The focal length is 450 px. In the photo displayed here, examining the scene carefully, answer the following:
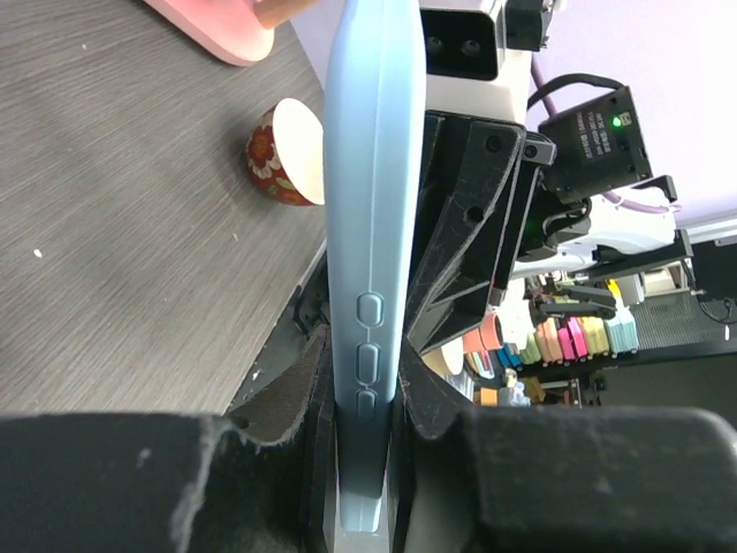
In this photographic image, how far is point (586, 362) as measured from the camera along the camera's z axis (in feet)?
15.853

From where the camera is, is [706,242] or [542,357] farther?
[542,357]

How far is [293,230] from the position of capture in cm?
54.6

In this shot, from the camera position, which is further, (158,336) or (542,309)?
(542,309)

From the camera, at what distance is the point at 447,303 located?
0.230 m

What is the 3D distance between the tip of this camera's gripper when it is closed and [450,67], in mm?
147

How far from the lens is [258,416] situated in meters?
0.075

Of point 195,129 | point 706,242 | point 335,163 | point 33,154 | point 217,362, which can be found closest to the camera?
point 335,163

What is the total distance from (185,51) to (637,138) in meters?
0.411

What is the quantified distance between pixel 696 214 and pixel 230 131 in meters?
0.758

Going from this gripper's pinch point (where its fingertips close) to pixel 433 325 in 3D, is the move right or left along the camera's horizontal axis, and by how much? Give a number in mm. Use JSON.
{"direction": "right", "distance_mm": 34}

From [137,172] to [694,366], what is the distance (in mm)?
5580

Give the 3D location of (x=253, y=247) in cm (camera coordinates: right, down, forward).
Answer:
(-12.2, -3.4, 47.6)

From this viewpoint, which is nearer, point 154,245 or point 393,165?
point 393,165

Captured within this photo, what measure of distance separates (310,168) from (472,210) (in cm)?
31.7

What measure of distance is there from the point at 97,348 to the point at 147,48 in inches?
10.64

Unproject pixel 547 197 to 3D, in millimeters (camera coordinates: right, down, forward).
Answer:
(132, -60, 334)

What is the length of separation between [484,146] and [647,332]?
5.435 meters

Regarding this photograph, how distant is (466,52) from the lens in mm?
208

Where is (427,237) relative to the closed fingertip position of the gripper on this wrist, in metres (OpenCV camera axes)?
(0.032, -0.038, 0.072)

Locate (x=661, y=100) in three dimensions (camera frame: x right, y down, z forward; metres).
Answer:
(0.417, -0.254, 0.638)

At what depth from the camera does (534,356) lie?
4.646 m

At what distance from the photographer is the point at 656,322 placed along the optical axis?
15.691 feet

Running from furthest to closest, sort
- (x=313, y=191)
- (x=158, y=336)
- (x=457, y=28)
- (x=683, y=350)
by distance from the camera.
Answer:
(x=683, y=350)
(x=313, y=191)
(x=158, y=336)
(x=457, y=28)

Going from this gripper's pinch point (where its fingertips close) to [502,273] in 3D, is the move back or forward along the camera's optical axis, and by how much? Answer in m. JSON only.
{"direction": "forward", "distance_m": 0.097}

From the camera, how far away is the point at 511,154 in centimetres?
19.8

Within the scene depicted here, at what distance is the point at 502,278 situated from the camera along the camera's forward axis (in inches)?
9.72
